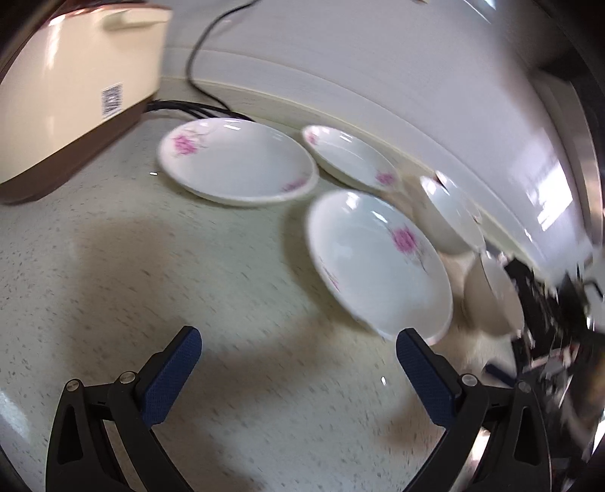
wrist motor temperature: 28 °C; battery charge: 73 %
### what is distance of the spot at column 302, row 293 to the camera
[cm] Leave out the unit.
15.6

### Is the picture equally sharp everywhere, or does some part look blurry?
the right edge looks blurry

### Depth to the counter at column 158, row 265, please. [cm] Leave out the unit.
12.6

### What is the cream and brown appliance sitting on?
the speckled countertop

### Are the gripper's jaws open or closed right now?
open

### How far back from the lens is the spot at column 254, row 162? [cm] Leave out the unit.
22.4

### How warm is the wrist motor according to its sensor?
28 °C

### Along the viewing direction, how far away is the spot at column 458, row 274? [cm] Leave out the unit.
25.7

